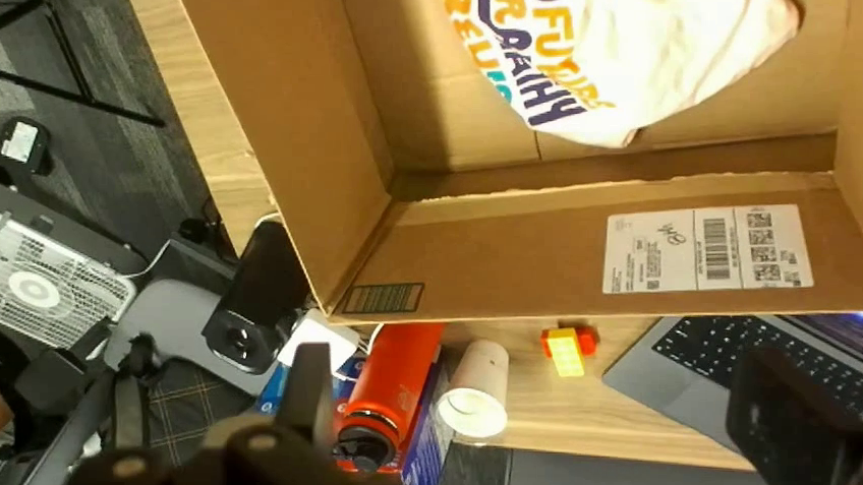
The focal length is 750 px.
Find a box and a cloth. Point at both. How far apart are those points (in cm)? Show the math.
Box: at (503, 246), depth: about 68.9 cm
Cloth: at (643, 48), depth: about 65.3 cm
Offset in the image plane: about 20.9 cm
Depth offset = 68.9 - 65.3 = 3.6 cm
Distance = sqrt(offset in the image plane^2 + depth offset^2) = sqrt(20.9^2 + 3.6^2) = 21.2 cm
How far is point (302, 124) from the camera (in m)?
0.664
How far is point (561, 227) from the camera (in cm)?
68.5
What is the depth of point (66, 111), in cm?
197.1
